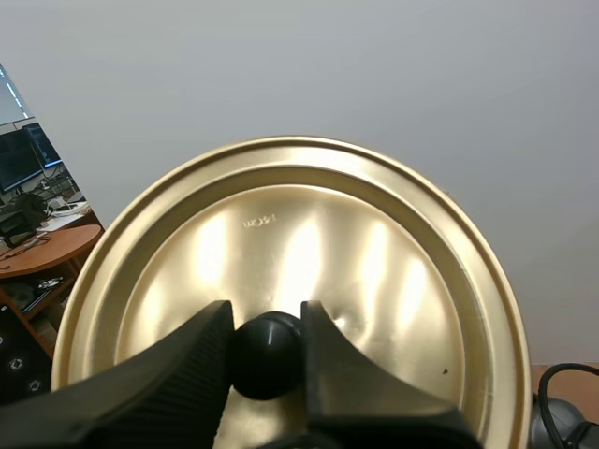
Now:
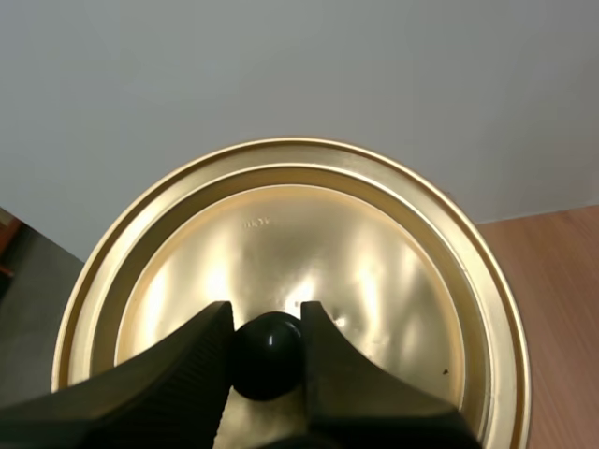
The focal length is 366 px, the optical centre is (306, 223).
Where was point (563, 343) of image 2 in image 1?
out of view
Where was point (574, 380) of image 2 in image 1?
out of view
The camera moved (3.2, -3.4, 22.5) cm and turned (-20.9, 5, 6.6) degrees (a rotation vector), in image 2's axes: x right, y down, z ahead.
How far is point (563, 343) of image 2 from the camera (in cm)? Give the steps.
In image 1: out of view, so can't triangulate
Depth ≈ 37.1 cm
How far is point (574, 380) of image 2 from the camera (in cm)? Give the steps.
In image 1: out of view, so can't triangulate
Depth ≈ 35.0 cm
